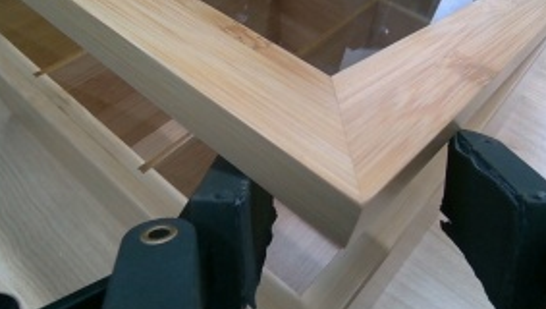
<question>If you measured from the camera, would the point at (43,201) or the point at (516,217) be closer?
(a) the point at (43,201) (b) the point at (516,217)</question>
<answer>(b)</answer>
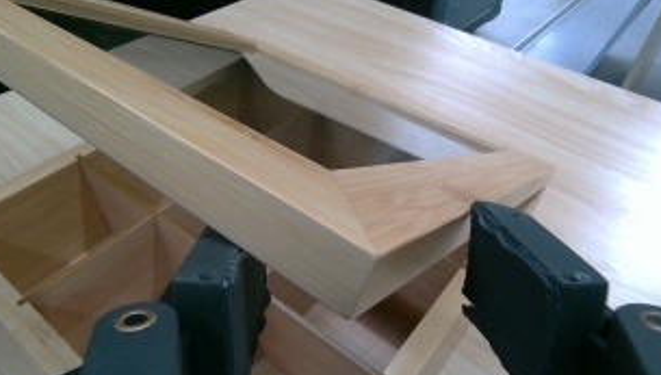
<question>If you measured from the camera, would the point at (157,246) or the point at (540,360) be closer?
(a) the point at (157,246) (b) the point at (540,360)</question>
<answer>(b)</answer>
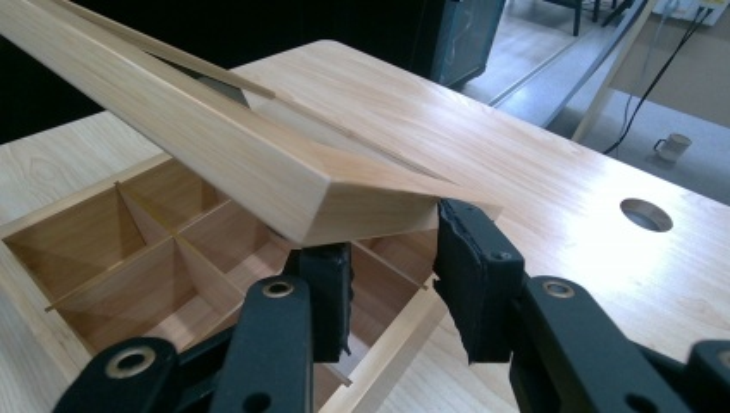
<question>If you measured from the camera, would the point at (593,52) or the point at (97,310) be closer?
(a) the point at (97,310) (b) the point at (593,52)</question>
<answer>(a)</answer>
